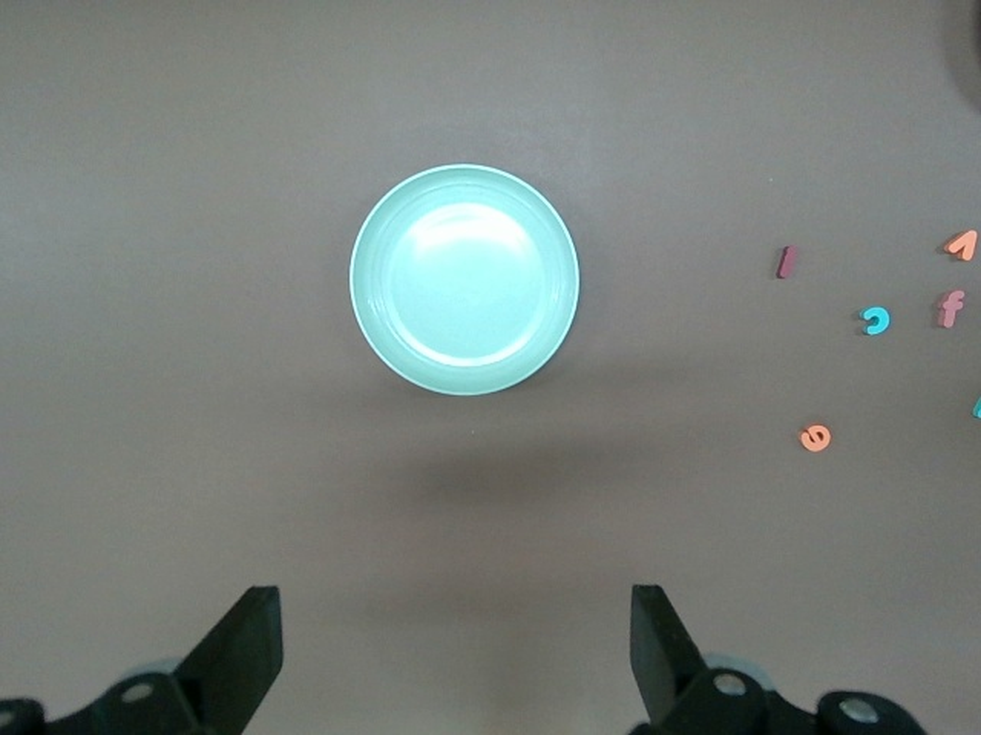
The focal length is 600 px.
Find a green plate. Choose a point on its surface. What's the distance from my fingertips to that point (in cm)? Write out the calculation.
Where the fingertips would meet: pixel (457, 598), depth: about 16.4 cm
Green plate: pixel (465, 268), depth: about 52.7 cm
Ahead = object depth - fingertip depth = 52.7 - 16.4 = 36.3 cm
Right of the fingertips: about -1.6 cm
Down from the fingertips: about -15.6 cm
Total distance = sqrt(ahead^2 + right^2 + down^2) = sqrt(36.3^2 + (-1.6)^2 + (-15.6)^2) = 39.5 cm
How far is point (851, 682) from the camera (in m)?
0.604
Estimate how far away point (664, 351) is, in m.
0.544
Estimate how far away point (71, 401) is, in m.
0.562
